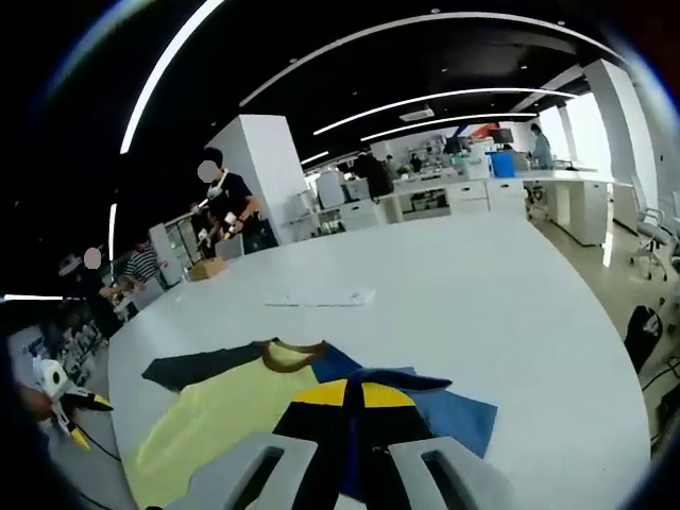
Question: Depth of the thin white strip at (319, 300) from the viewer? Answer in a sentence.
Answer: I'd estimate 520 millimeters.

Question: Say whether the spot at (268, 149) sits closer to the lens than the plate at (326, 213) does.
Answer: There isn't a plate in this view.

